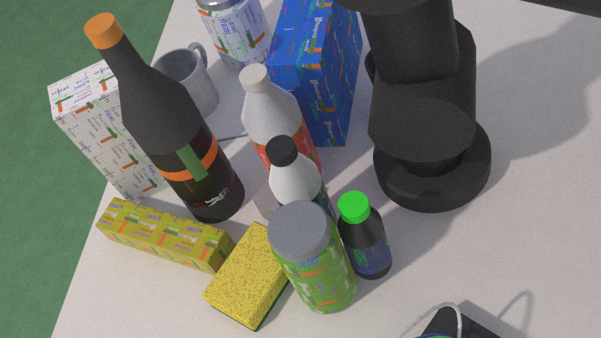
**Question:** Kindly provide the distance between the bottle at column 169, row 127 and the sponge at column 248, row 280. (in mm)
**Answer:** 190 mm.

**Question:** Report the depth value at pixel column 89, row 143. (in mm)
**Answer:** 691 mm.

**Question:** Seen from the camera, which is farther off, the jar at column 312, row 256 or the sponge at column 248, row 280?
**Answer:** The sponge.

